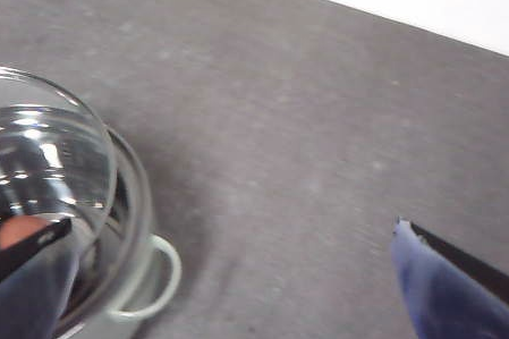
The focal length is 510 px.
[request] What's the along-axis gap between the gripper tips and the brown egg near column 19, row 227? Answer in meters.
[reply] 0.284
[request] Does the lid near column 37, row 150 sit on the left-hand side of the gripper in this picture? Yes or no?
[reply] Yes
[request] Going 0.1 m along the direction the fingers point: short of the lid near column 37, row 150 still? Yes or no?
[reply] Yes
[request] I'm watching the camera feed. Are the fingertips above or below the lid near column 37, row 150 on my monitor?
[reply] Below
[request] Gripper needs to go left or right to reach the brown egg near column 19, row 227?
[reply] left
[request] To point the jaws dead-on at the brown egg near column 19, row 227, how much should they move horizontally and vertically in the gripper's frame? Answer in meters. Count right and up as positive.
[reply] [-0.194, -0.174]
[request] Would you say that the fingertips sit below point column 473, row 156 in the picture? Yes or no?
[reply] Yes
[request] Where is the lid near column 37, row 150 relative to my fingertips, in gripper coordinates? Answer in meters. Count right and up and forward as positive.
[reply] [-0.187, -0.118, 0.330]
